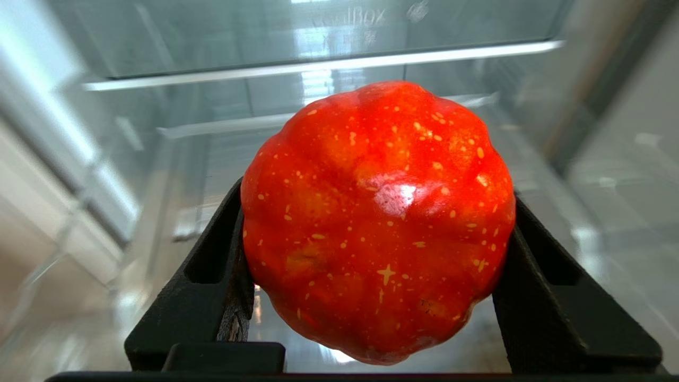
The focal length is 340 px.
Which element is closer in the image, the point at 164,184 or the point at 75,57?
the point at 75,57

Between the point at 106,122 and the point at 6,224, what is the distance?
0.766 feet

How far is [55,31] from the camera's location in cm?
27.5

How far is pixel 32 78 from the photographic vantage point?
0.935ft

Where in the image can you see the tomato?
(378, 220)

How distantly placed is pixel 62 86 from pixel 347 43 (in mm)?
258

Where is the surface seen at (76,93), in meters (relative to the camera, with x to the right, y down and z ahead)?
(-0.241, -0.089, 0.309)

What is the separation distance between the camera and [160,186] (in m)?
0.41

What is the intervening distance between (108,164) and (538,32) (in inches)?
18.20

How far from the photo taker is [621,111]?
313 mm

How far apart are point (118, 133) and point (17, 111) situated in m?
0.08

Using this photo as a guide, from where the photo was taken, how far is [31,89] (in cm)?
29.0

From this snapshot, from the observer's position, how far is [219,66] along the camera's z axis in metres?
0.32

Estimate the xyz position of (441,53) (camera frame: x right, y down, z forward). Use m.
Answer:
(0.098, -0.135, 0.334)

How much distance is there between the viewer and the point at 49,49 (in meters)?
0.28

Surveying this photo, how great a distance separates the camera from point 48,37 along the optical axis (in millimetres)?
275

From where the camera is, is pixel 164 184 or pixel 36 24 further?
pixel 164 184
